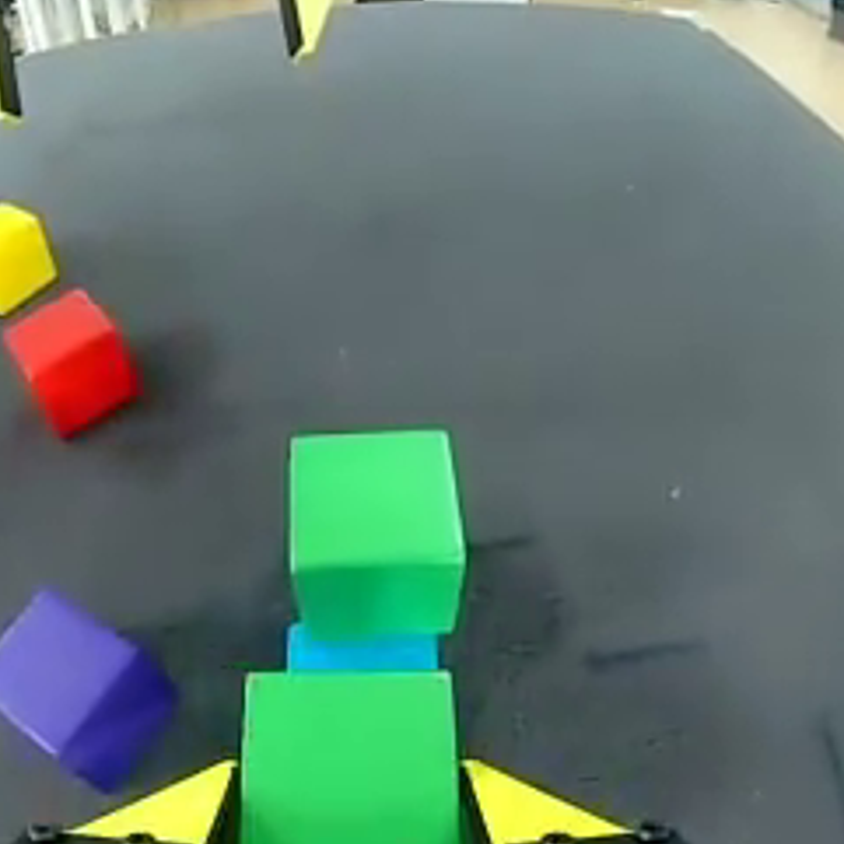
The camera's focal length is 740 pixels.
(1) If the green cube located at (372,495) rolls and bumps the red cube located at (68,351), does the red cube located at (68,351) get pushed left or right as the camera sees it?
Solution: left
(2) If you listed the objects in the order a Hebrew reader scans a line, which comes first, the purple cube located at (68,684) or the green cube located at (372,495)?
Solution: the green cube
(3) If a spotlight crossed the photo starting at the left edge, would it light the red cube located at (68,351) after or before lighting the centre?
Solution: before
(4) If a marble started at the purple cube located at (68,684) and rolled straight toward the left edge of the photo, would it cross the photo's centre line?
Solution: no
